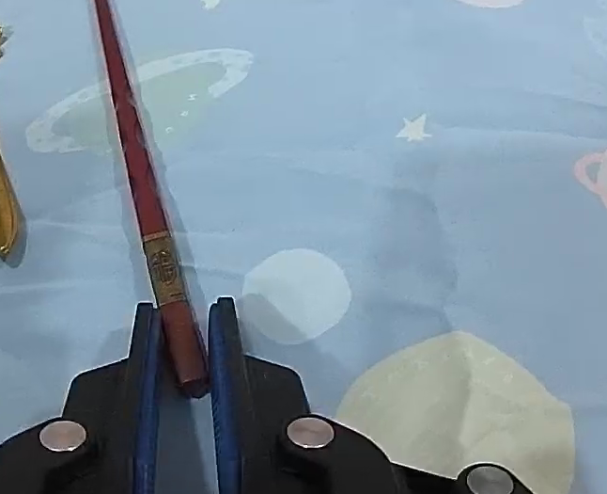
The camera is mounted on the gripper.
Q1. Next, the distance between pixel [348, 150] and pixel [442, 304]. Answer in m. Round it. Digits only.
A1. 0.05

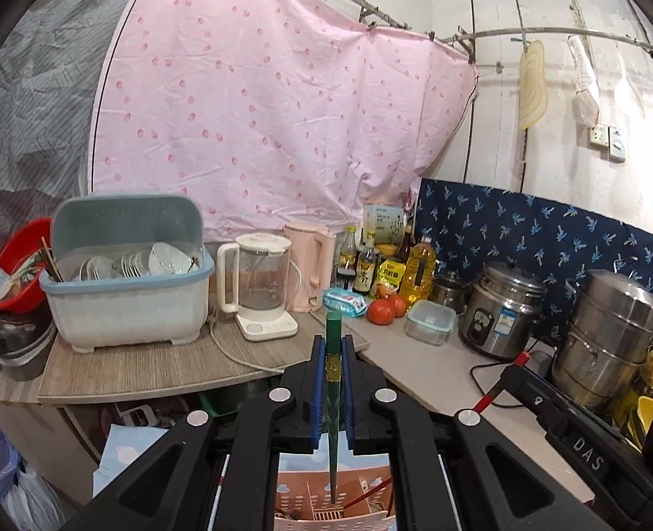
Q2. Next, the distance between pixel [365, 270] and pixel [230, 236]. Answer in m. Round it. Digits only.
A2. 0.51

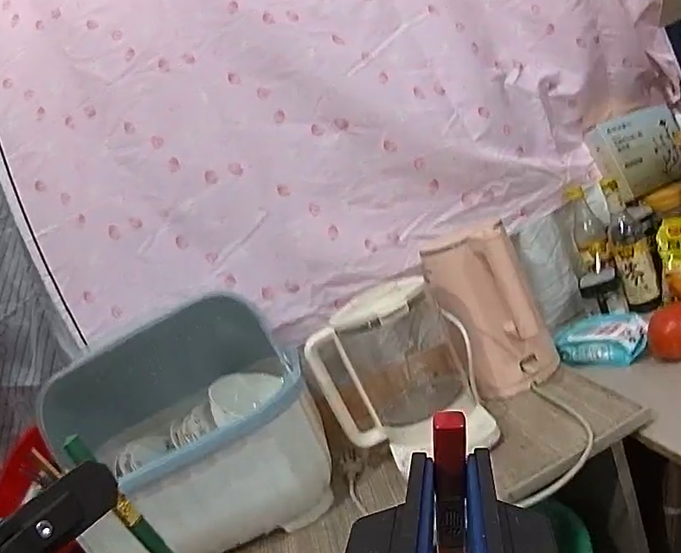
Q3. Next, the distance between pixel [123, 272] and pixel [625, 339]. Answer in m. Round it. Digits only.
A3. 0.80

